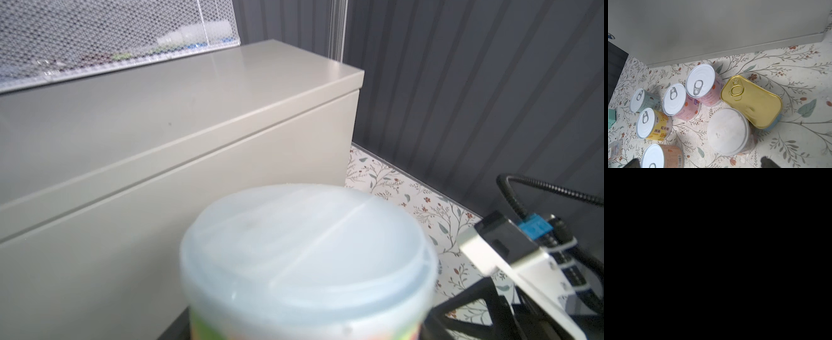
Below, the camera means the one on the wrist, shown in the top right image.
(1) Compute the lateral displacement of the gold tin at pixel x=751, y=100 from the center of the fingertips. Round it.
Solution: right by 8 centimeters
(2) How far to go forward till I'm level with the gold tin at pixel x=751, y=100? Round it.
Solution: 12 centimeters
